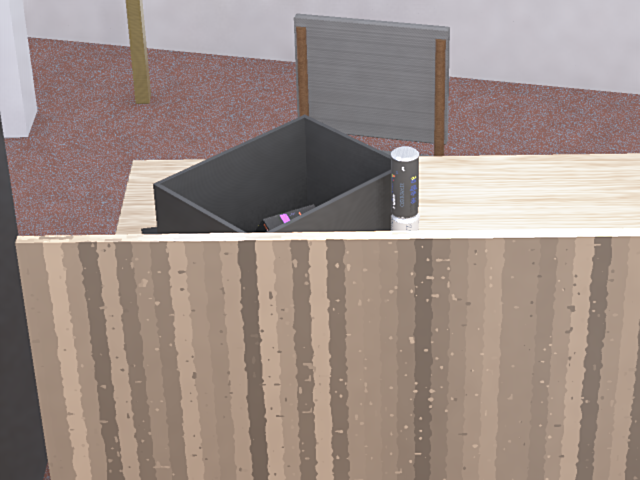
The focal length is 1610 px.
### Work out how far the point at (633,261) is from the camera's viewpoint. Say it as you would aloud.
two hundred forty-seven centimetres

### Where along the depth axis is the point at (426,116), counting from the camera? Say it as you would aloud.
four hundred thirty-six centimetres

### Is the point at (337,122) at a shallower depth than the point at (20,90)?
yes

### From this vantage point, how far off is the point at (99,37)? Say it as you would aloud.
six hundred seventeen centimetres

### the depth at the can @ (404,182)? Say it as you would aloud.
three hundred three centimetres

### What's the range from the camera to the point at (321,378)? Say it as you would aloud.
two hundred sixty centimetres

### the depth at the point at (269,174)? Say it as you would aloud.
three hundred thirty-two centimetres

